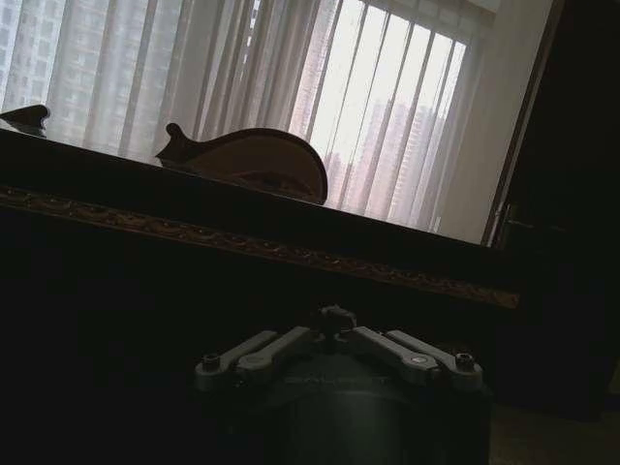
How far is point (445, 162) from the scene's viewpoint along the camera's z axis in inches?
89.04
